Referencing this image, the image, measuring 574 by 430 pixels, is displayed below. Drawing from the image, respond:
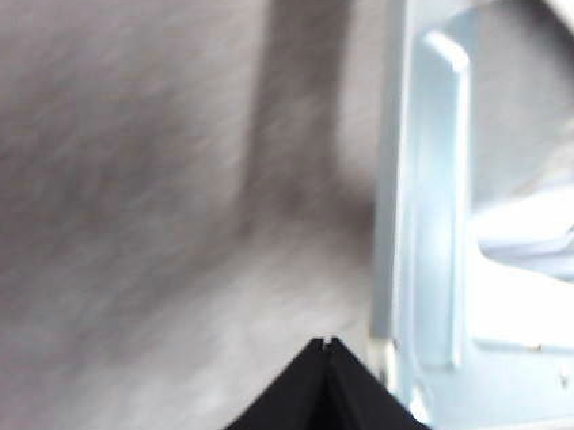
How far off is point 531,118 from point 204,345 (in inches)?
8.32

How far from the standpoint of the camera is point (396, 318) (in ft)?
0.428

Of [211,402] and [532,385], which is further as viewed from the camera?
[532,385]

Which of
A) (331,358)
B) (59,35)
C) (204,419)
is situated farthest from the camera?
(204,419)

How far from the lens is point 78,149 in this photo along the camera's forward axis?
14.0cm

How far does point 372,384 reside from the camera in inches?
4.11

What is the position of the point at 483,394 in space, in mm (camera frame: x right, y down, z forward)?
(55, 50, 167)

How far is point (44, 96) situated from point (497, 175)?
0.200 m

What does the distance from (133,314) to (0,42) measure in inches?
2.57

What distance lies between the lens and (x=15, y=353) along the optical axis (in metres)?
0.131

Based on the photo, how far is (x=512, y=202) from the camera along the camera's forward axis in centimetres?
27.7

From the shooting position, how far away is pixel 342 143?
0.673 ft

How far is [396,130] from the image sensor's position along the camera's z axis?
0.150 metres

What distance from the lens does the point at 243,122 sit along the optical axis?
174mm

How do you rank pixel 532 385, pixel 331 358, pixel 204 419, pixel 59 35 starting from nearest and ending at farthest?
pixel 331 358 < pixel 59 35 < pixel 204 419 < pixel 532 385

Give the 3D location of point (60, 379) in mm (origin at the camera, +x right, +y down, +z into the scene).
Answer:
(-49, 36, 137)

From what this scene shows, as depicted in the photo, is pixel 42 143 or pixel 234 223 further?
pixel 234 223

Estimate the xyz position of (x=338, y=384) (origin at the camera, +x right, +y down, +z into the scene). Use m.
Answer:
(0.009, 0.029, 0.105)

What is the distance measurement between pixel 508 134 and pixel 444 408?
167mm

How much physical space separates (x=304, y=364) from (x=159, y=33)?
9.0 centimetres

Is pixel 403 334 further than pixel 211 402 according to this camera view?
No

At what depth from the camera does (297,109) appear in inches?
7.46
